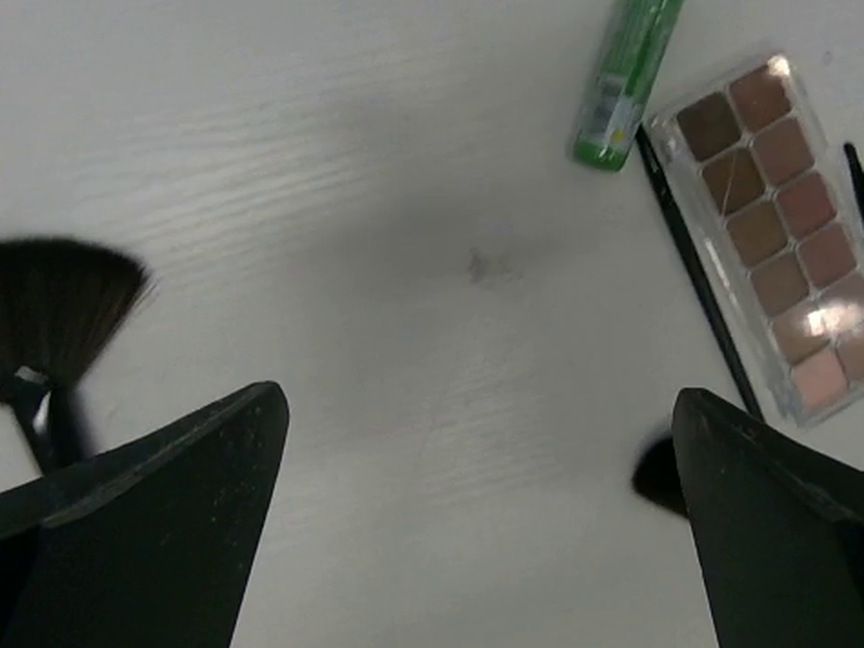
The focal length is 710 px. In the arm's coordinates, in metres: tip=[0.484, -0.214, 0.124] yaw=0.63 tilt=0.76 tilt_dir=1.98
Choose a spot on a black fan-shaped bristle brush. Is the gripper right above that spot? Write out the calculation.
Black fan-shaped bristle brush: at (31, 308)
Where the gripper would land: (429, 328)
Error right in the image ≈ -0.125 m
Error up in the image ≈ 0.011 m
Image right, in the arm's axes = (cos(yaw), sin(yaw)) = (cos(0.63), sin(0.63)) = (0.808, 0.589)
Image up, in the arm's axes = (-sin(yaw), cos(yaw)) = (-0.589, 0.808)
Move = error right · image right + error up · image up = -0.125 · (0.808, 0.589) + 0.011 · (-0.589, 0.808) = (-0.107, -0.065) m
Target = tip + move = (0.484, -0.214) + (-0.107, -0.065) = (0.377, -0.279) m
Length of the move = √((-0.107)² + (-0.065)²) = 0.125 m
Lined up (within 0.02 m)? 0.125 ≥ 0.02, so no
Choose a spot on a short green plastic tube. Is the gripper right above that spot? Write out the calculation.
Short green plastic tube: at (633, 57)
Where the gripper would land: (429, 328)
Error right in the image ≈ 0.063 m
Error up in the image ≈ 0.089 m
Image right, in the arm's axes = (cos(yaw), sin(yaw)) = (cos(0.63), sin(0.63)) = (0.808, 0.589)
Image up, in the arm's axes = (-sin(yaw), cos(yaw)) = (-0.589, 0.808)
Move = error right · image right + error up · image up = 0.063 · (0.808, 0.589) + 0.089 · (-0.589, 0.808) = (-0.002, 0.109) m
Target = tip + move = (0.484, -0.214) + (-0.002, 0.109) = (0.482, -0.105) m
Length of the move = √((-0.002)² + 0.109²) = 0.109 m
Lined up (within 0.02 m)? 0.109 ≥ 0.02, so no
